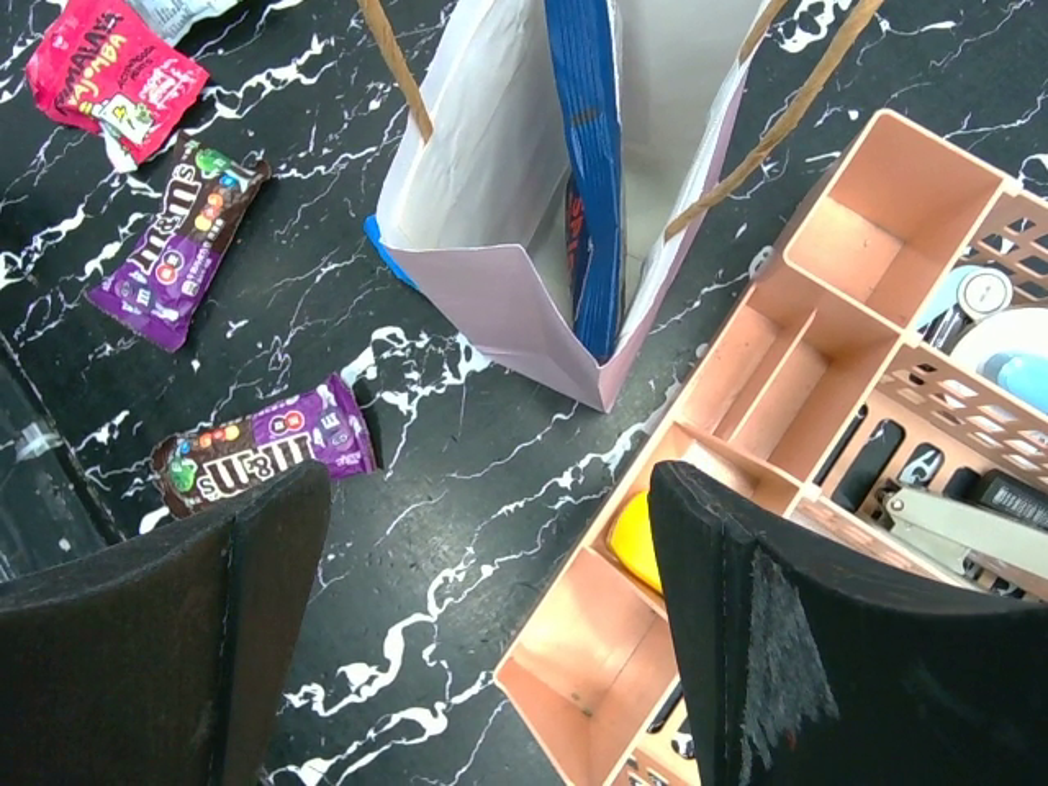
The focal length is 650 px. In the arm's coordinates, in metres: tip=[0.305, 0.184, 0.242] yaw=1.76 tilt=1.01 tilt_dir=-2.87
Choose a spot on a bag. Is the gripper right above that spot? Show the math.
Bag: pixel (467, 221)
Going straight down, the gripper lands at: (546, 478)
Gap right in the picture ≈ -0.022 m
Gap up in the picture ≈ 0.095 m
Picture right, in the arm's axes = (cos(yaw), sin(yaw)) = (cos(1.76), sin(1.76)) = (-0.188, 0.982)
Picture up, in the arm's axes = (-sin(yaw), cos(yaw)) = (-0.982, -0.188)
Move = gap right × picture right + gap up × picture up = -0.022 × (-0.188, 0.982) + 0.095 × (-0.982, -0.188) = (-0.089, -0.039) m
New position = tip + move = (0.305, 0.184) + (-0.089, -0.039) = (0.216, 0.145) m
Length of the move = √((-0.089)² + (-0.039)²) = 0.097 m
Lined up (within 0.02 m)? 0.097 ≥ 0.02, so no
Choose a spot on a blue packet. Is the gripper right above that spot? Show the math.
Blue packet: pixel (583, 53)
Going straight down, the gripper lands at: (546, 478)
Gap right in the picture ≈ 0.023 m
Gap up in the picture ≈ 0.136 m
Picture right, in the arm's axes = (cos(yaw), sin(yaw)) = (cos(1.76), sin(1.76)) = (-0.188, 0.982)
Picture up, in the arm's axes = (-sin(yaw), cos(yaw)) = (-0.982, -0.188)
Move = gap right × picture right + gap up × picture up = 0.023 × (-0.188, 0.982) + 0.136 × (-0.982, -0.188) = (-0.138, -0.003) m
New position = tip + move = (0.305, 0.184) + (-0.138, -0.003) = (0.167, 0.181) m
Length of the move = √((-0.138)² + (-0.003)²) = 0.138 m
Lined up (within 0.02 m)? 0.138 ≥ 0.02, so no
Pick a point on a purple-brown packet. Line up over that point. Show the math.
Purple-brown packet: pixel (154, 293)
Going straight down, the gripper lands at: (546, 478)
Gap right in the picture ≈ -0.233 m
Gap up in the picture ≈ 0.108 m
Picture right, in the arm's axes = (cos(yaw), sin(yaw)) = (cos(1.76), sin(1.76)) = (-0.188, 0.982)
Picture up, in the arm's axes = (-sin(yaw), cos(yaw)) = (-0.982, -0.188)
Move = gap right × picture right + gap up × picture up = -0.233 × (-0.188, 0.982) + 0.108 × (-0.982, -0.188) = (-0.062, -0.249) m
New position = tip + move = (0.305, 0.184) + (-0.062, -0.249) = (0.243, -0.065) m
Length of the move = √((-0.062)² + (-0.249)²) = 0.257 m
Lined up before moving (within 0.02 m)? 0.257 ≥ 0.02, so no
